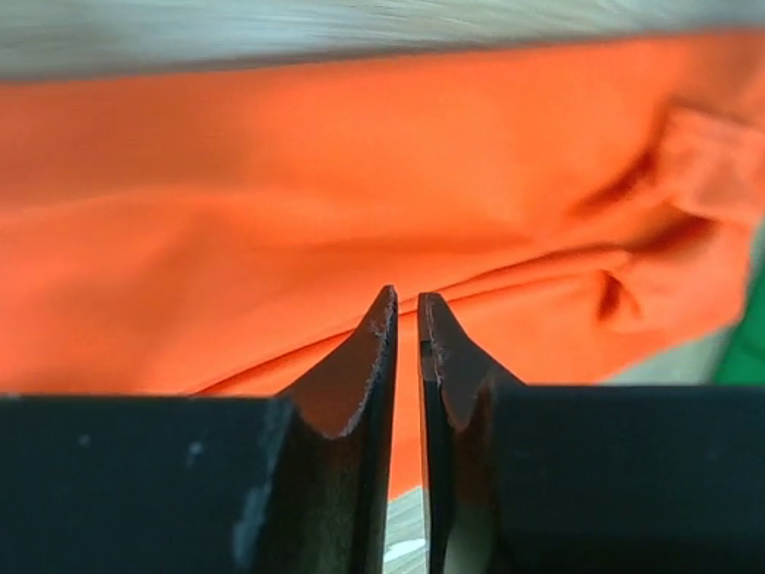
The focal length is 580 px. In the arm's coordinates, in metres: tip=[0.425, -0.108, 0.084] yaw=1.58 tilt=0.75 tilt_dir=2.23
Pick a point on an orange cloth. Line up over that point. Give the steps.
Orange cloth: pixel (165, 232)
Spot straight below the gripper: (299, 212)
Gap right in the picture ≈ -0.043 m
Gap up in the picture ≈ 0.006 m, ignoring height (the point only appears below the landing spot because of the viewpoint)
Picture right, in the arm's axes = (cos(yaw), sin(yaw)) = (cos(1.58), sin(1.58)) = (-0.009, 1.000)
Picture up, in the arm's axes = (-sin(yaw), cos(yaw)) = (-1.000, -0.009)
Move = gap right × picture right + gap up × picture up = -0.043 × (-0.009, 1.000) + 0.006 × (-1.000, -0.009) = (-0.006, -0.043) m
Target = tip + move = (0.425, -0.108) + (-0.006, -0.043) = (0.419, -0.151) m
Length of the move = √((-0.006)² + (-0.043)²) = 0.043 m
Already lined up (within 0.02 m)? 0.043 ≥ 0.02, so no
